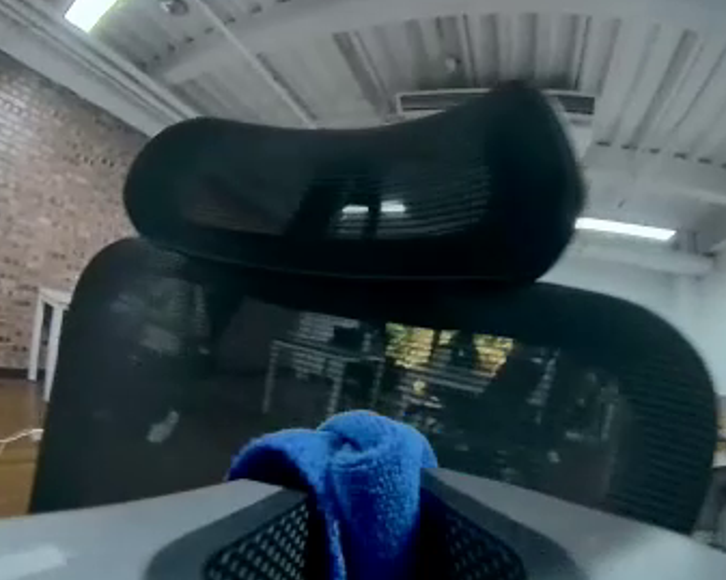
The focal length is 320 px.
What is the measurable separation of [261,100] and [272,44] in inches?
45.04

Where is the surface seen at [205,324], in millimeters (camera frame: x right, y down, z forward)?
(-130, 28, 255)

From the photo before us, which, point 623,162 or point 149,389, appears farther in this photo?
point 623,162

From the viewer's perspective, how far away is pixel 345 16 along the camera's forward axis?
1631mm

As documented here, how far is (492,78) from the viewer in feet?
7.08

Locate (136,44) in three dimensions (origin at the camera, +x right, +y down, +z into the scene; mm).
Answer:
(-2013, -2206, 2215)

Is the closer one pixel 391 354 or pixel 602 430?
pixel 602 430

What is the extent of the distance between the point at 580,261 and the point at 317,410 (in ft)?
15.24

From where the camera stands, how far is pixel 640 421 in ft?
0.40

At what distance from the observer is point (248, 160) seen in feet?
0.95

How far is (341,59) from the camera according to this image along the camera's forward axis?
2.31 m

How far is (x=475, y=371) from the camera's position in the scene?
170 mm

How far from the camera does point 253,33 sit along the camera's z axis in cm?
188.0

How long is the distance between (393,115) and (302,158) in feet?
9.92

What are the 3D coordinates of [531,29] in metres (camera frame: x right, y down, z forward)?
(1.047, -1.676, 1.637)

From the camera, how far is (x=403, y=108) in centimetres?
232.8

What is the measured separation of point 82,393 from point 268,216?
25.1 cm

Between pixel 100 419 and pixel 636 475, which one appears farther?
pixel 100 419

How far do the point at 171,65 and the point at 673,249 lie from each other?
550.0 cm

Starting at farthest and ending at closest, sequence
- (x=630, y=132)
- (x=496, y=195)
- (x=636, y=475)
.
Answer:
(x=630, y=132)
(x=496, y=195)
(x=636, y=475)

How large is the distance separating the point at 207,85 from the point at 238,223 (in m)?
3.52

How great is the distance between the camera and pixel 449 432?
0.16 m

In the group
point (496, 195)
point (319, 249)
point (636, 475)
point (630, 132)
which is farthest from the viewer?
point (630, 132)
